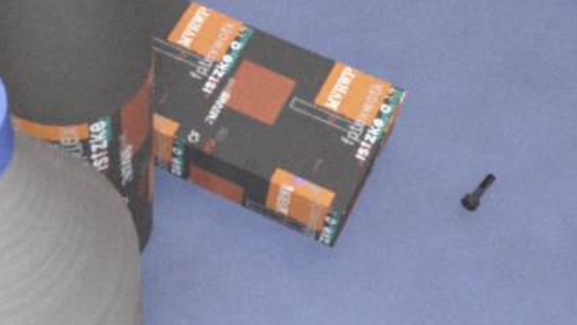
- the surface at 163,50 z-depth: 57.6 cm
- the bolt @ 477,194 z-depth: 58.7 cm
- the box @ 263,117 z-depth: 55.9 cm
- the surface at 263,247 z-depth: 56.2 cm
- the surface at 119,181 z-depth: 46.5 cm
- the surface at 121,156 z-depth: 45.0 cm
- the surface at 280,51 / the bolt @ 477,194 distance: 13.6 cm
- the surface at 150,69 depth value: 43.2 cm
